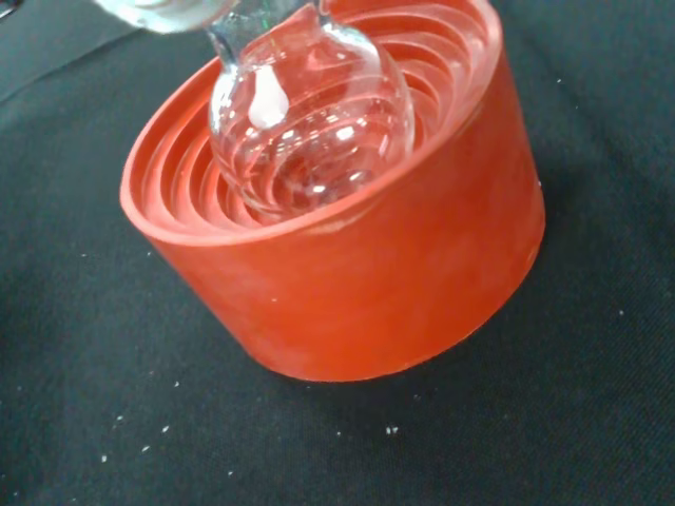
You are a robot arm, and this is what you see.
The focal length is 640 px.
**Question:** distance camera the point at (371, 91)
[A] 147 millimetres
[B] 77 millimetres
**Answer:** [A]

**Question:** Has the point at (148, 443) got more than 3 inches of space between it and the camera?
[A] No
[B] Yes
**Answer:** [B]

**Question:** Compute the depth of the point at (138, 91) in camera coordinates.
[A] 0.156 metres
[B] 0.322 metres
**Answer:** [B]

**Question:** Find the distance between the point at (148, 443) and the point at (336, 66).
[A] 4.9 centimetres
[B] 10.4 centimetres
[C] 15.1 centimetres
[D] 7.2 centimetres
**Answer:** [B]

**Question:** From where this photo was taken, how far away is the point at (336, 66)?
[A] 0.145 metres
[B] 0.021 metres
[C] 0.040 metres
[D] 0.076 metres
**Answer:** [A]

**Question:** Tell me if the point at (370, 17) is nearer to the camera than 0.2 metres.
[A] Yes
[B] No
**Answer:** [A]

